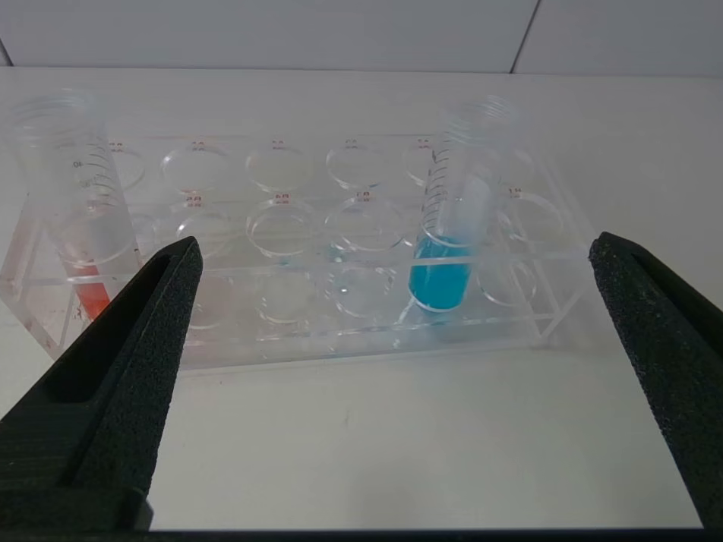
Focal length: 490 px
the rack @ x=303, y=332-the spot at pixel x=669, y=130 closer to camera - The rack @ x=303, y=332
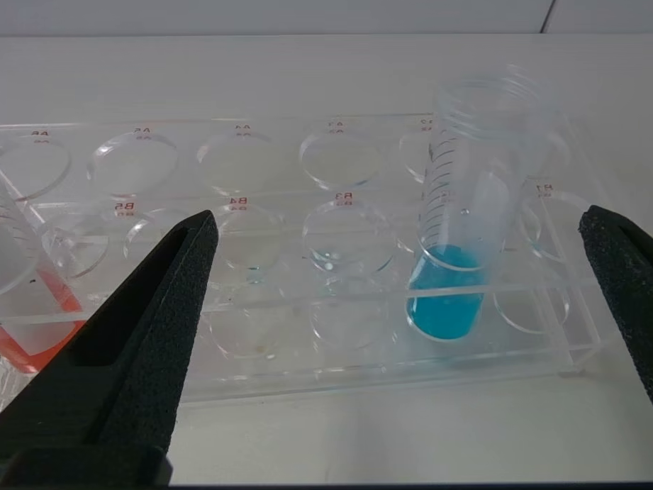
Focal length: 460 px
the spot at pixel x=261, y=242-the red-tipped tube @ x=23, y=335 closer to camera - The red-tipped tube @ x=23, y=335
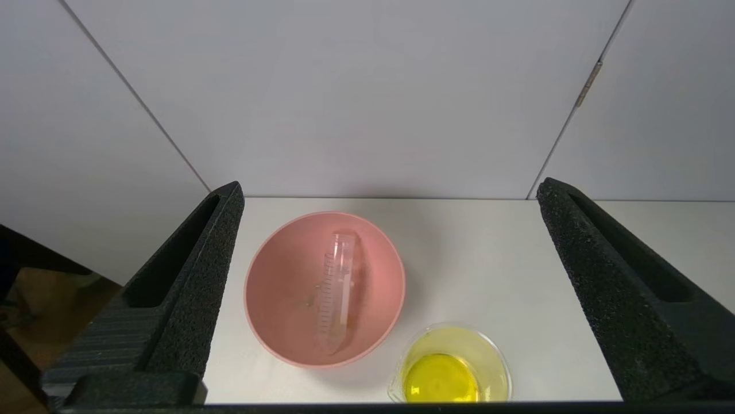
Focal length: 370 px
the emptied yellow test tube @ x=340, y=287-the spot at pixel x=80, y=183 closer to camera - The emptied yellow test tube @ x=340, y=287
